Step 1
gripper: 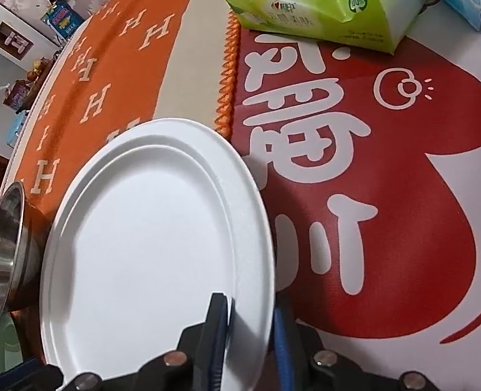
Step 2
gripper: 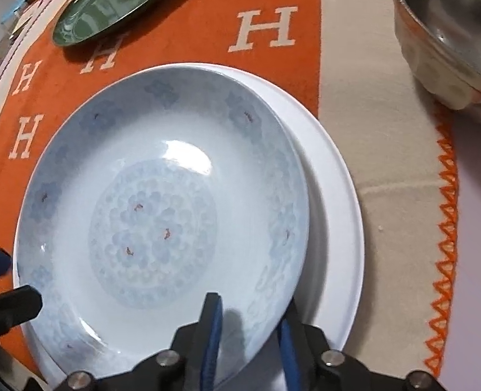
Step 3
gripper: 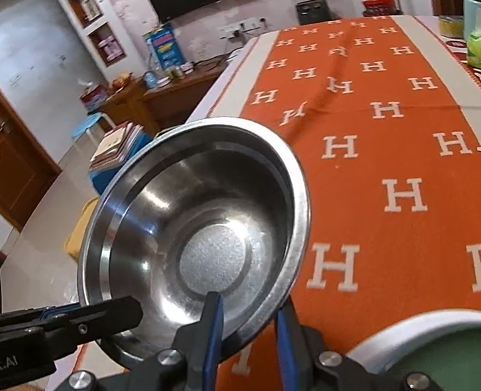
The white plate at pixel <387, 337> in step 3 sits seventeen centimetres from the camera.
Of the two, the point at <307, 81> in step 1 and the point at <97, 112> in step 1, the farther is the point at <97, 112> in step 1.
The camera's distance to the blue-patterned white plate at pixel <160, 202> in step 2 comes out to fifteen centimetres.
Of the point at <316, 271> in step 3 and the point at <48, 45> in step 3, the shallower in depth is the point at <316, 271> in step 3.
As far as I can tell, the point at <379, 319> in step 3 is nineteen centimetres from the camera.
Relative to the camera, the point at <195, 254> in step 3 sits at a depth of nineteen centimetres.
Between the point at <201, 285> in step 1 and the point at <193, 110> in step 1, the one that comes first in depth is the point at <201, 285> in step 1.
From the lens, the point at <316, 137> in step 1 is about sixteen centimetres away.
